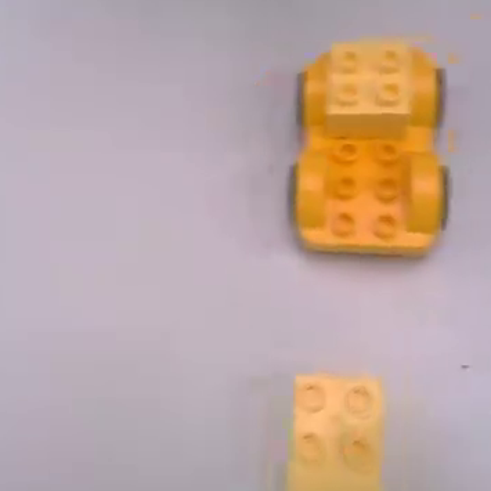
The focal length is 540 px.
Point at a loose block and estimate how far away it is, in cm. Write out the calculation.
Pixel: (335, 447)
Endpoints: (290, 448), (382, 451)
Size in the image = sqrt((382 - 290)^2 + (451 - 448)^2) = 92 px
Real size: about 3.1 cm
Depth = focal length * real size / size in the image = 540 * 3.1 / 92 = 18.2 cm
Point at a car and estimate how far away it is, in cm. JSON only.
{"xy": [369, 161], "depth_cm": 22.3}
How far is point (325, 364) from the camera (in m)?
0.213
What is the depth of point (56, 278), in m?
0.252
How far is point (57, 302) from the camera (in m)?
0.247
